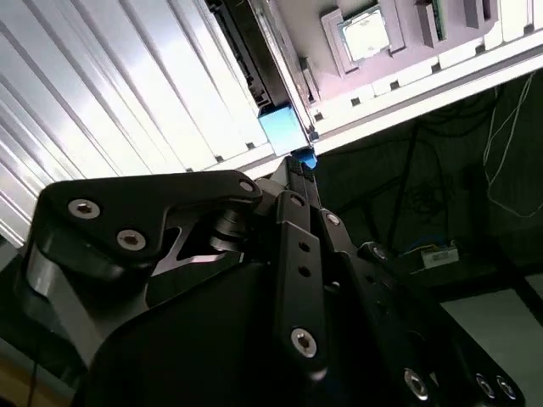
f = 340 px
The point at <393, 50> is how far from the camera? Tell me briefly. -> It's about 29.6 cm away.
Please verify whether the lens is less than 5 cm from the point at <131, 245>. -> no
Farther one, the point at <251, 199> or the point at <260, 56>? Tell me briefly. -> the point at <260, 56>
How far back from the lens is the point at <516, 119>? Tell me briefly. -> The camera is 118.6 cm from the point at <516, 119>.
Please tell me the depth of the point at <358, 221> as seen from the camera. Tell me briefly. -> Around 143.2 cm.
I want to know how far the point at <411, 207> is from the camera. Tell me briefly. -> Looks like 138.8 cm.
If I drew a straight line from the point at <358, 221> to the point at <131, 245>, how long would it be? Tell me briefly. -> Approximately 142.1 cm.
